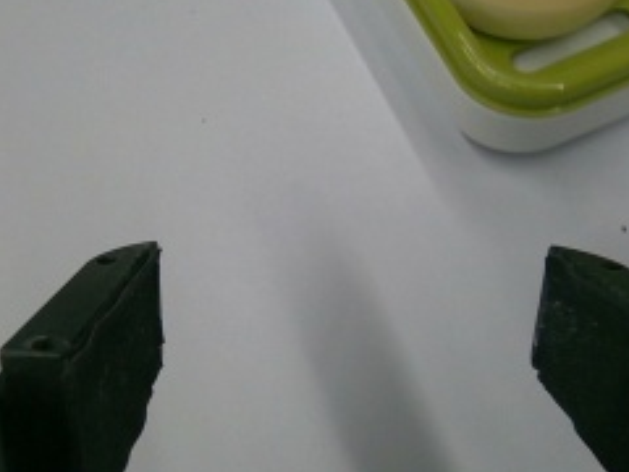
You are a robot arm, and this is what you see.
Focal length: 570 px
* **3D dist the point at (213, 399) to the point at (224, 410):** 0.4 centimetres.
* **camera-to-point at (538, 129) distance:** 16.0 centimetres.
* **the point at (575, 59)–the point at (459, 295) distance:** 7.4 centimetres.
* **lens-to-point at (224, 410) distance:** 16.4 centimetres.
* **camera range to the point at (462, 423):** 15.4 centimetres.
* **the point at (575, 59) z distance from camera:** 16.3 centimetres.
